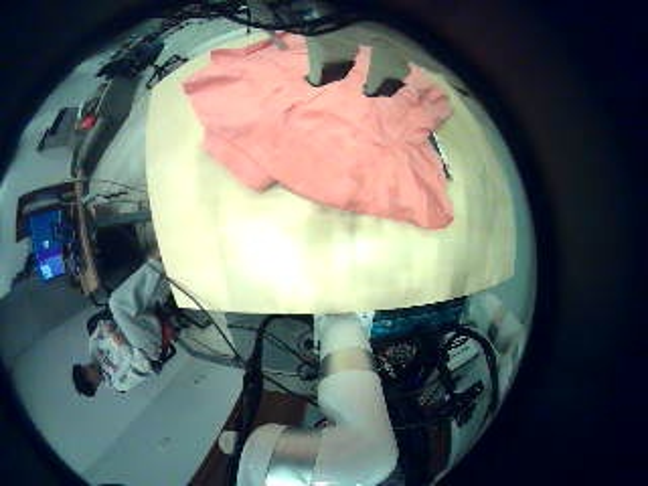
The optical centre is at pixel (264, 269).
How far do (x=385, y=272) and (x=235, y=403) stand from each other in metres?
1.530

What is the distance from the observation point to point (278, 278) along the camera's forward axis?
280 mm

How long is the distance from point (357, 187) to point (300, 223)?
10.5 cm

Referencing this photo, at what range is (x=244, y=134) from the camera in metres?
0.201

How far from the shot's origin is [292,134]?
18.9 centimetres

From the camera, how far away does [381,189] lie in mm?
173

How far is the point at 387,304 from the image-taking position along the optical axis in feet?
0.761

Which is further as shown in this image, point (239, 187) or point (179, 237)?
point (179, 237)

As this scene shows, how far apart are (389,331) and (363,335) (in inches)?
6.03

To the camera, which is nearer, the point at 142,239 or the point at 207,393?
the point at 207,393

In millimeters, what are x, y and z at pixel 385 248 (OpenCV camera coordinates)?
(198, -35, 206)

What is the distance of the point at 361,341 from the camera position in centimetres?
20.6

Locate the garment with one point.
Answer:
(325,132)

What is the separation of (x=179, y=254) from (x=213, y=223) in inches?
5.13

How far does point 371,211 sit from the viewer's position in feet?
0.619

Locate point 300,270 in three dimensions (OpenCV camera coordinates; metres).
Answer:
(0.063, 0.002, 0.263)

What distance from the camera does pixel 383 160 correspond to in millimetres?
163

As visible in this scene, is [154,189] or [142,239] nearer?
[154,189]
